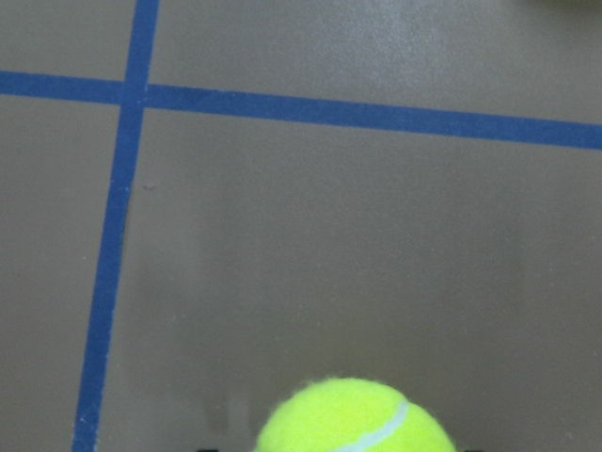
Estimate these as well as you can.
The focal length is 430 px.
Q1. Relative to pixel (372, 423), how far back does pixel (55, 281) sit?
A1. Approx. 2.3 inches.

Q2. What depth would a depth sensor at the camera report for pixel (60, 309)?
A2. Approx. 7.0 inches.

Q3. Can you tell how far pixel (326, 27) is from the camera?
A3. Approx. 7.1 inches.

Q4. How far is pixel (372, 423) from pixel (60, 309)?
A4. Approx. 5.3 inches.

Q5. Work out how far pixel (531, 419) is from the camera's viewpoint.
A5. Approx. 6.6 inches.

